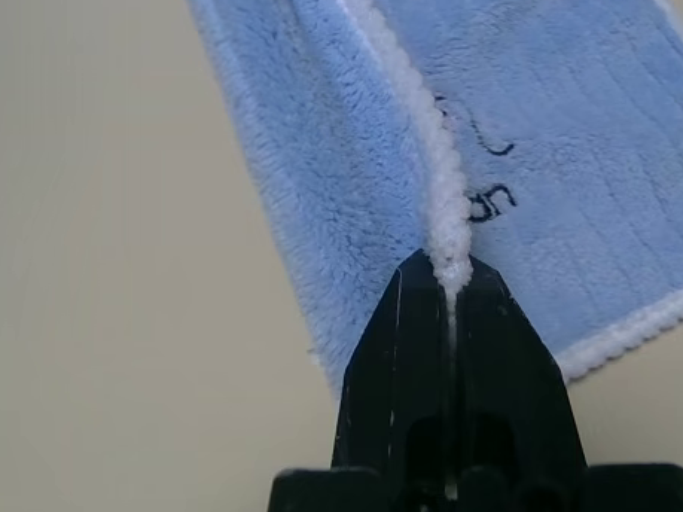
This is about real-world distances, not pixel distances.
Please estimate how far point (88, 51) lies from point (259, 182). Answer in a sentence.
I'd say 7cm.
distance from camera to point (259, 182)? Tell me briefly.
Estimated at 17cm.
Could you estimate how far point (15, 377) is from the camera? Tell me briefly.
Somewhere near 16cm.
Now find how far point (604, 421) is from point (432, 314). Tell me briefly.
Roughly 10cm.
